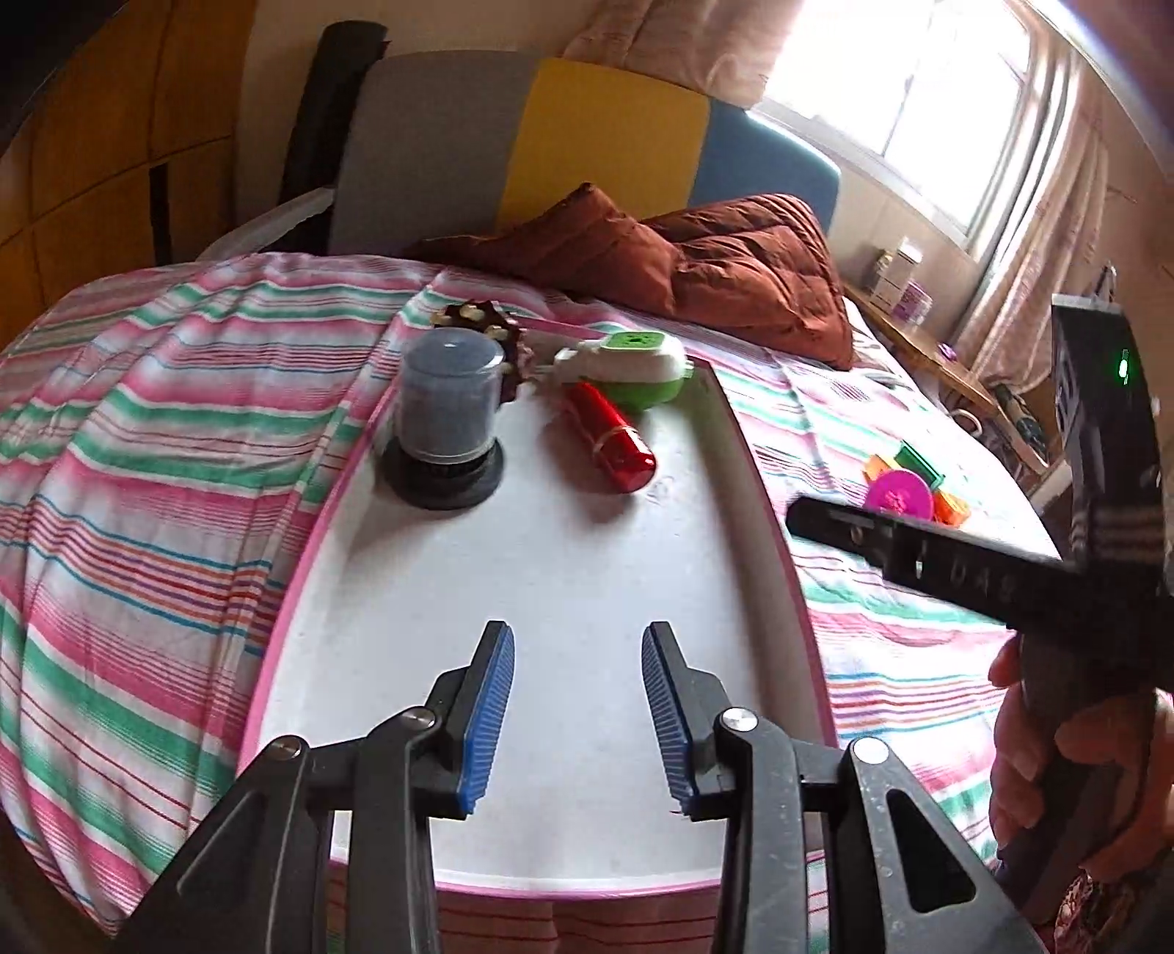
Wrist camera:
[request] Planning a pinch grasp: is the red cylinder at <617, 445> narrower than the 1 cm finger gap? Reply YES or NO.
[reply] NO.
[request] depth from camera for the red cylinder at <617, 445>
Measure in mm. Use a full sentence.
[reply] Seen from the camera, the red cylinder at <617, 445> lies at a depth of 223 mm.
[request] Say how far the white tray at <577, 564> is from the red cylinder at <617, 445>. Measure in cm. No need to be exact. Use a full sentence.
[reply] Taking depth into account, the white tray at <577, 564> and the red cylinder at <617, 445> are 7 cm apart.
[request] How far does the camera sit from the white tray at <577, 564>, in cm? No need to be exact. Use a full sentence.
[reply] The distance from the camera to the white tray at <577, 564> is 19 cm.
